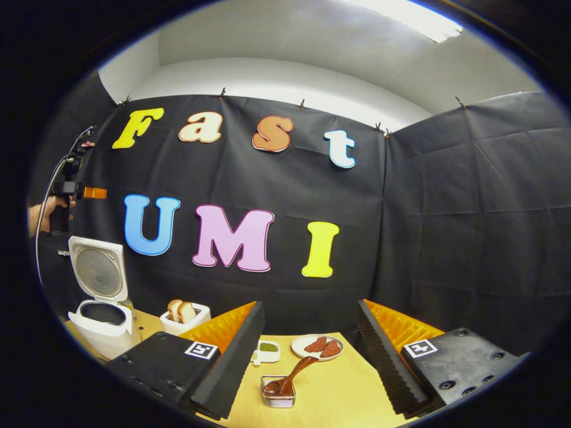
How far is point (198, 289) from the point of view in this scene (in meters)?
0.745

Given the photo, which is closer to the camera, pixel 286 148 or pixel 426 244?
pixel 426 244

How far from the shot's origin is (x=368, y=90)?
1.350 m

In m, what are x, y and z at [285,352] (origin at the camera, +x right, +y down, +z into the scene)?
(-0.021, 0.568, 0.517)

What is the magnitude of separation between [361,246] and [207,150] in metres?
0.967

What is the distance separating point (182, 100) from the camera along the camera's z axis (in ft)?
2.809

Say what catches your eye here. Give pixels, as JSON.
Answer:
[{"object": "small wire holder", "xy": [279, 396]}, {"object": "pale wooden worktop", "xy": [339, 393]}, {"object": "white rice cooker", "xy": [102, 324]}]

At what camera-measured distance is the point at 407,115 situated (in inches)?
55.56

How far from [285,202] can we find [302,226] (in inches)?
5.84

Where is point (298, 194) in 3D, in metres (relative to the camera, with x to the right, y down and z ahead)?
(0.063, -0.104, 0.901)

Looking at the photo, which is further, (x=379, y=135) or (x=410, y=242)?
(x=379, y=135)

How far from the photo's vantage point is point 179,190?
2.619 ft

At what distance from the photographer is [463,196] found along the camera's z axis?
556mm

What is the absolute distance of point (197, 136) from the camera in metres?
0.851

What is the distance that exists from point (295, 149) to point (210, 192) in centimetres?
48.8

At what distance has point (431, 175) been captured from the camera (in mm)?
737

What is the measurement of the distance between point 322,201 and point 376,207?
332 millimetres

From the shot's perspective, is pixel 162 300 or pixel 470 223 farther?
pixel 162 300
